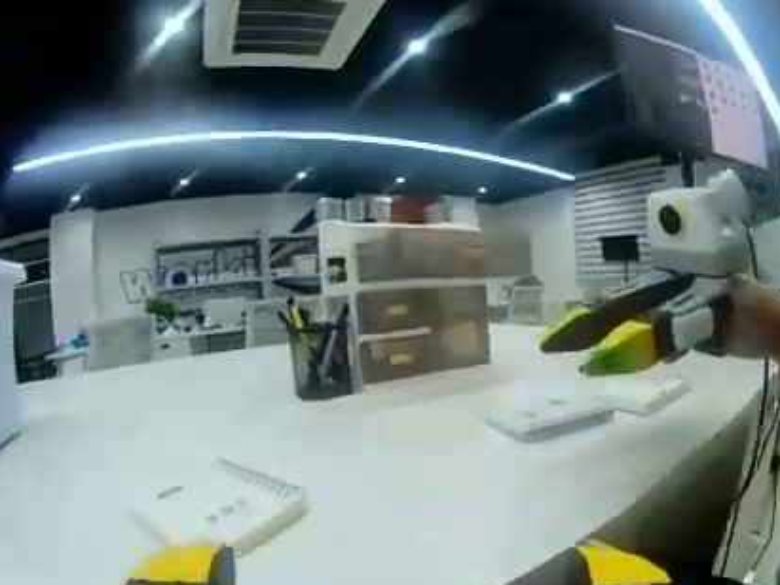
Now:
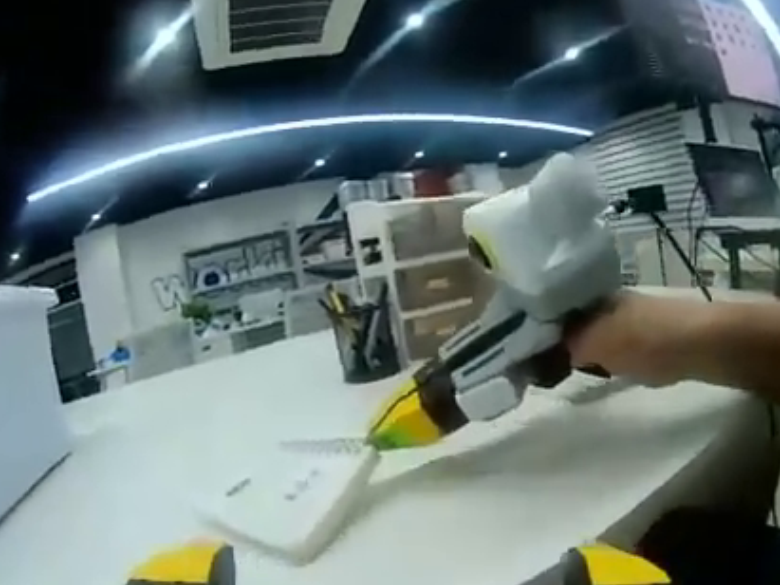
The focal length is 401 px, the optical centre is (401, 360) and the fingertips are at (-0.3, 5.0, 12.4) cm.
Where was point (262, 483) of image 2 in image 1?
[204, 487]
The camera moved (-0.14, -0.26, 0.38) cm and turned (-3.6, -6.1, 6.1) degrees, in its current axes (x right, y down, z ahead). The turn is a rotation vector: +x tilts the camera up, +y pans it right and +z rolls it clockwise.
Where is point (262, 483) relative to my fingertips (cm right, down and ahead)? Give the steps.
Same point in image 1: (204, 487)
Lens distortion: too large to triangulate
Depth by eye ≈ 25.3 cm
Right of the camera ≈ -9.4 cm
Down from the camera ≈ 8.3 cm
From the fingertips = (right, down, depth) - fingertips = (-9.4, 8.3, 25.3) - (-0.3, 5.0, 12.4) = (-9.1, 3.3, 12.9) cm
If I closed now, would that point be between the fingertips? no
